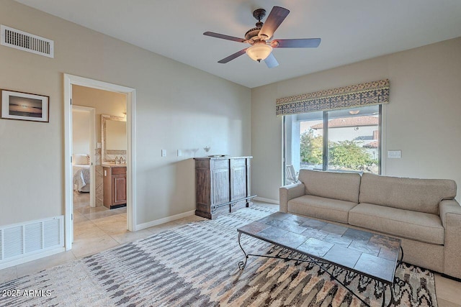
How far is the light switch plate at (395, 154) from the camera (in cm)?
350.8
